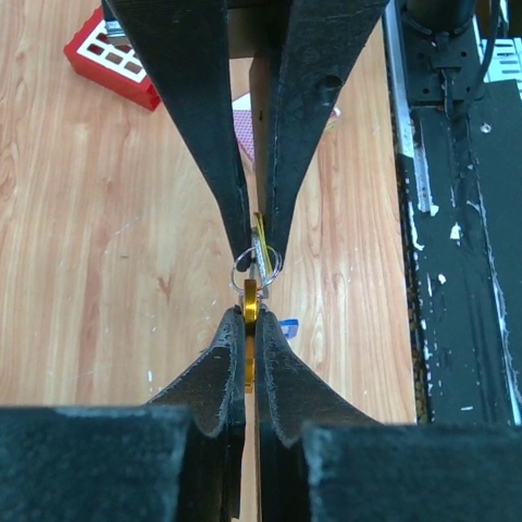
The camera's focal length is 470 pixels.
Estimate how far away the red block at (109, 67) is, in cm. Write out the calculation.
True size ~ 8.5 cm
Endpoints: (80, 29), (137, 103)
Size in pixels = sqrt((137 - 80)**2 + (103 - 29)**2) = 93 px
Depth = focal length * true size / size in pixels = 470 * 8.5 / 93 = 43.0 cm
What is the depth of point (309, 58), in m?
0.110
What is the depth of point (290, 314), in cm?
39.1
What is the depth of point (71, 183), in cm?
43.4
